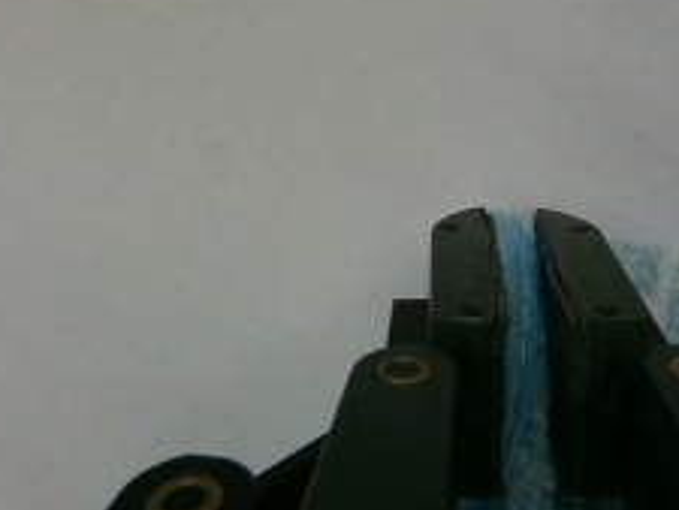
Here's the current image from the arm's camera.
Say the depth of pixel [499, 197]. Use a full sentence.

Relative to the camera, pixel [499, 197] sits at a depth of 0.129 meters.

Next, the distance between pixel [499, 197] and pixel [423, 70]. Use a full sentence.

A string stretched from pixel [499, 197] to pixel [423, 70] would measure 0.036 meters.

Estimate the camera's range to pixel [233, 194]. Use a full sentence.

The depth of pixel [233, 194] is 0.142 meters.

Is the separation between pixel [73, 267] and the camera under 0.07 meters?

No.

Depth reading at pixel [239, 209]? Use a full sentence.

Measured from the camera, pixel [239, 209] is 0.141 meters away.

